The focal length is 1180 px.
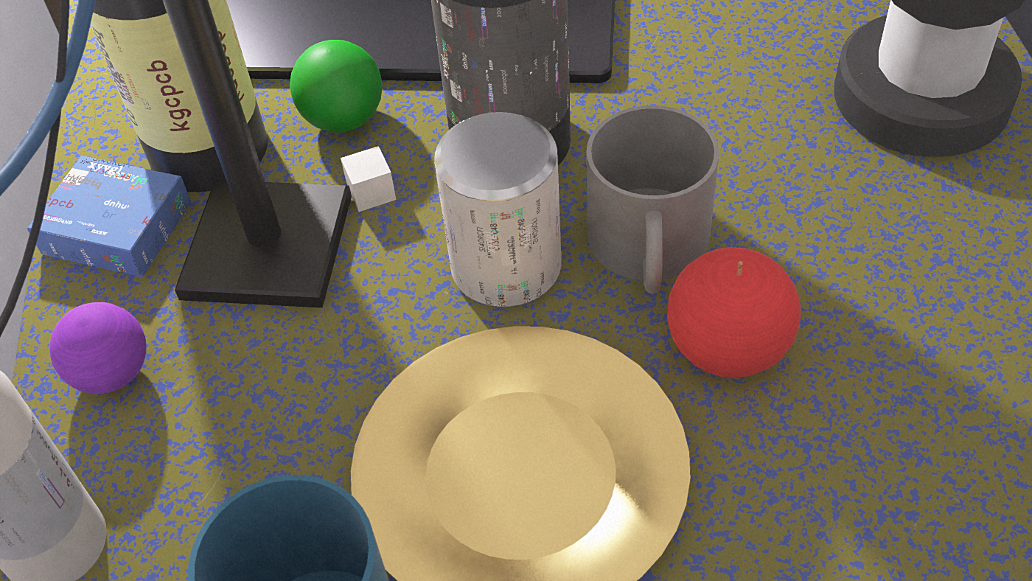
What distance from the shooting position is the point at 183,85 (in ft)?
2.549

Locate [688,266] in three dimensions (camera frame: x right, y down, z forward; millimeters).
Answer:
(104, -14, 712)

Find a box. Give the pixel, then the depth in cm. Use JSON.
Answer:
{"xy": [112, 215], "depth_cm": 80.4}

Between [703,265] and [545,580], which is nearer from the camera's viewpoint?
[545,580]

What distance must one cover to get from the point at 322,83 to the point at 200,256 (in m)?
0.150

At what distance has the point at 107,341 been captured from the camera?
710mm

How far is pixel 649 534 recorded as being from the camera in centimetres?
65.2

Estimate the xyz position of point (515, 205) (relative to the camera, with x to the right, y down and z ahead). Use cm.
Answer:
(0.0, -5.0, 69.4)

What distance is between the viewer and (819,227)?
0.800 meters

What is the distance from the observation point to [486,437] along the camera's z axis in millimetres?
707

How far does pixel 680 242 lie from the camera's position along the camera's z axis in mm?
755

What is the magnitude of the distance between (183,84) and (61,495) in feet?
0.942

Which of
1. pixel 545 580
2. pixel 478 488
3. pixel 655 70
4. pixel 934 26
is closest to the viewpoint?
pixel 545 580

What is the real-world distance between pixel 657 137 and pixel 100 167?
1.281ft

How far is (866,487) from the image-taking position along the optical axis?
0.677m

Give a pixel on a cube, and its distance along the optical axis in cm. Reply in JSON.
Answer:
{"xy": [368, 178], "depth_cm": 81.3}

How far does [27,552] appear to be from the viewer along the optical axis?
2.066ft

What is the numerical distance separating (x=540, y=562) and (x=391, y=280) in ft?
0.756

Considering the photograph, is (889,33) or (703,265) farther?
(889,33)
